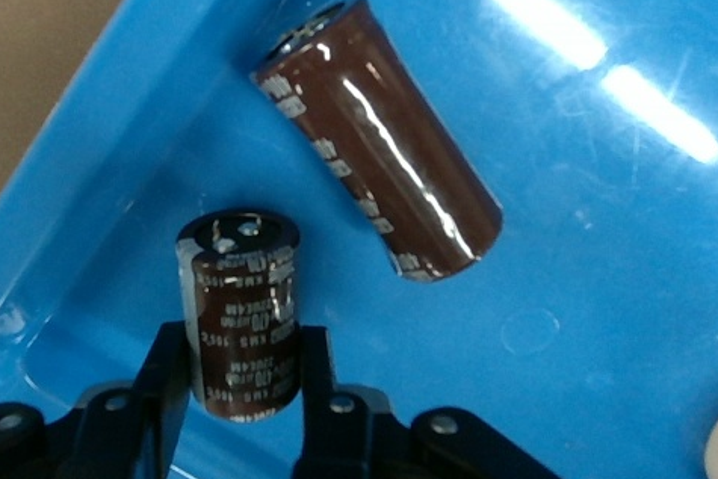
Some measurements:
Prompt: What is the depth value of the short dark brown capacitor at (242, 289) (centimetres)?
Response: about 13.2 centimetres

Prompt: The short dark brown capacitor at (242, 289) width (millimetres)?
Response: about 26 millimetres

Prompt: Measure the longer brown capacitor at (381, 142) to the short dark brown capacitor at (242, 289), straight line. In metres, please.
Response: about 0.045 metres

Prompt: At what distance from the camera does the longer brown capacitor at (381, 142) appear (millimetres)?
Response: about 120 millimetres

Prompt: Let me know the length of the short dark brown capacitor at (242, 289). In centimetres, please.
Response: about 5.2 centimetres

